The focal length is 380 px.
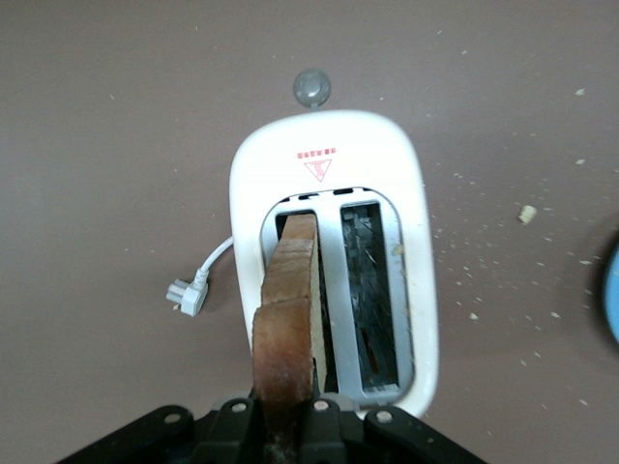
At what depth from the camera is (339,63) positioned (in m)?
0.38

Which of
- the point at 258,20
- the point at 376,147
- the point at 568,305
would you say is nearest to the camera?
the point at 376,147

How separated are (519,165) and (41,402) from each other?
0.60 meters

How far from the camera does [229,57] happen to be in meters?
0.38

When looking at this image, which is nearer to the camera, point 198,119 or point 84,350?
point 198,119

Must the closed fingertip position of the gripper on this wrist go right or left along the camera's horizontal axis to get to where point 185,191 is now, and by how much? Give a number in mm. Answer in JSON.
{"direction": "left", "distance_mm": 126}

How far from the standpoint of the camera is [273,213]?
0.793 feet

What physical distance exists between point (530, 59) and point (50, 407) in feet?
2.14

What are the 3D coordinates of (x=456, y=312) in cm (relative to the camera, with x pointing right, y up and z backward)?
(15.9, -8.4, -41.2)

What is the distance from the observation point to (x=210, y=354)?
0.42 metres

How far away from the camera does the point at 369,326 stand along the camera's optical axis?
26.0cm

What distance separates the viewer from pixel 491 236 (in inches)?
15.77

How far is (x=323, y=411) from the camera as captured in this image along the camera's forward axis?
0.12 metres

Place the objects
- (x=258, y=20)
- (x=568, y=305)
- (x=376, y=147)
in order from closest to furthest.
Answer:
(x=376, y=147)
(x=258, y=20)
(x=568, y=305)

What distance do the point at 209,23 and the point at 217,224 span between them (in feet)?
0.68

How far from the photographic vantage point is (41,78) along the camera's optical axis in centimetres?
38.8

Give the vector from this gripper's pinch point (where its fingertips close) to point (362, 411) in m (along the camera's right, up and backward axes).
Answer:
(0.044, -0.058, -0.091)

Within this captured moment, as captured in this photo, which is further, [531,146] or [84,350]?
[84,350]

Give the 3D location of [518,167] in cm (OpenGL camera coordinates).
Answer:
(21.7, 7.2, -39.1)

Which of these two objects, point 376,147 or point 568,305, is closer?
point 376,147

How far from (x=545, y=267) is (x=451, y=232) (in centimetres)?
11.1

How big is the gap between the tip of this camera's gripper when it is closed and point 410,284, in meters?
0.11

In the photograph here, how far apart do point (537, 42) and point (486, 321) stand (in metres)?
0.29

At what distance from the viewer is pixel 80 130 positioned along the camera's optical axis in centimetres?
39.4

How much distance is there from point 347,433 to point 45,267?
0.43 metres

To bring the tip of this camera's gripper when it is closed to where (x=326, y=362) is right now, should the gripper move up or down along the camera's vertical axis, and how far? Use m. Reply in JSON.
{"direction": "down", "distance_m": 0.026}

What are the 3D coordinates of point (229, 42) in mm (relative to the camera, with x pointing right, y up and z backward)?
(-85, 198, -380)
